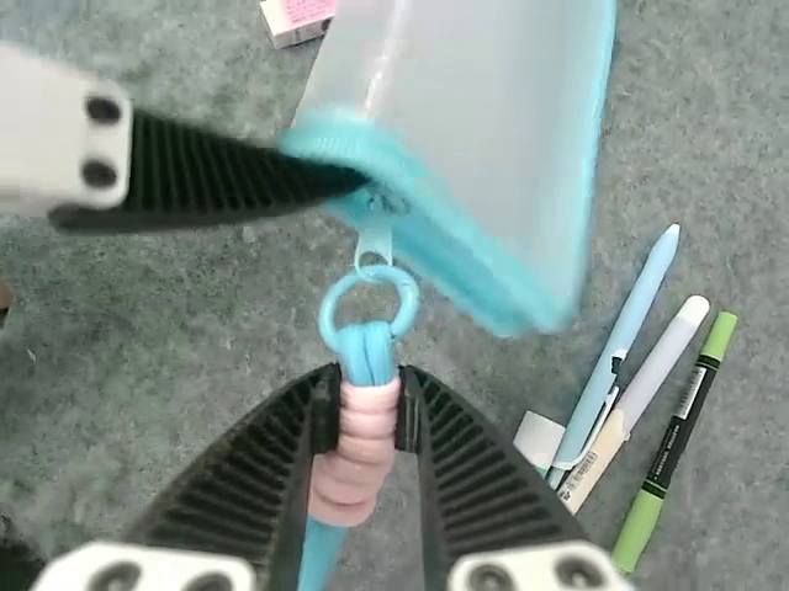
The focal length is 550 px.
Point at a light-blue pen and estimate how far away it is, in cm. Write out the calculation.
Location: (636, 307)
Endpoints: (563, 462), (675, 224)
Size in the image = sqrt((675 - 563)**2 + (462 - 224)**2) = 263 px
True size ~ 13.0 cm
Depth = focal length * true size / size in the image = 550 * 13.0 / 263 = 27.2 cm
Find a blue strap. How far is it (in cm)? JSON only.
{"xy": [363, 347], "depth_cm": 13.2}
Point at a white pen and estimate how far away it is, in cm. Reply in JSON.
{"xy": [573, 491], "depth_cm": 26.7}
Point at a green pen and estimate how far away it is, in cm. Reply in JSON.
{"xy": [645, 511], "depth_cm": 27.1}
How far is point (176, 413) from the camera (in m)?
0.253
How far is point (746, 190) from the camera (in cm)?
29.0
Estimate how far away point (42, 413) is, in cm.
24.5
